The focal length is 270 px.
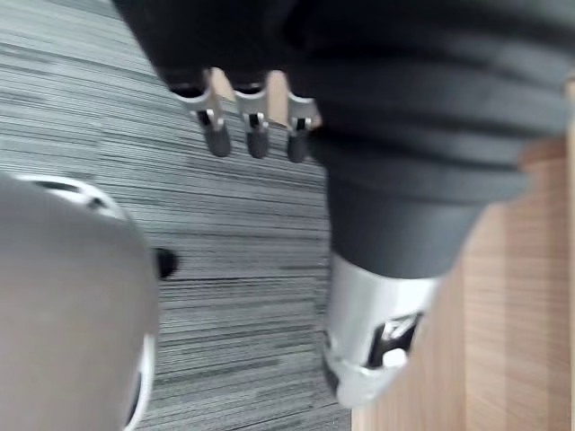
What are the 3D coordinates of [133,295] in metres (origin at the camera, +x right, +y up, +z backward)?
(-0.097, -0.044, -0.162)

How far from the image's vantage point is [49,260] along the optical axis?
0.385 feet

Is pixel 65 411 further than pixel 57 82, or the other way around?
pixel 57 82

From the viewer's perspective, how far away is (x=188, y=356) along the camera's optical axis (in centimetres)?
53.8

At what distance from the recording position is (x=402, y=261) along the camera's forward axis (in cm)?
6.2

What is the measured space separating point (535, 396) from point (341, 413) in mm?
430

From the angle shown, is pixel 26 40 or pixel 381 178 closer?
pixel 381 178

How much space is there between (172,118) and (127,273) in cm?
49.6

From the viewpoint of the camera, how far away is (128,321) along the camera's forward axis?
0.500 feet

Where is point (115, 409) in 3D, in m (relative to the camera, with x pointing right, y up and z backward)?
(-0.095, -0.099, -0.142)

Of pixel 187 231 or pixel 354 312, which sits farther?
pixel 187 231

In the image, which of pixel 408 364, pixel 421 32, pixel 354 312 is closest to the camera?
pixel 421 32

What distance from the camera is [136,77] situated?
544 millimetres

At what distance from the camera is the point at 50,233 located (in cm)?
12.5

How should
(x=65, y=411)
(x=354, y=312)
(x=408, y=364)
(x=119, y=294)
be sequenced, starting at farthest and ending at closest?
(x=408, y=364) > (x=119, y=294) > (x=65, y=411) > (x=354, y=312)

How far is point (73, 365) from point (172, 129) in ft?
1.762

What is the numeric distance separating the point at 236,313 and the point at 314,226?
0.272 m

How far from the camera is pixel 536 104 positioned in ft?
0.137

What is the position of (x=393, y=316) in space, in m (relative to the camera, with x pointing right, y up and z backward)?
(0.028, -0.027, -0.078)

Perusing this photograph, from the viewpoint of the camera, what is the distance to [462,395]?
75.2 cm

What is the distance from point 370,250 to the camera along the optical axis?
0.206 ft

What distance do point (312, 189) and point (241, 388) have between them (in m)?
0.477

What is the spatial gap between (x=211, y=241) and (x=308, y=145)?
54.5 centimetres
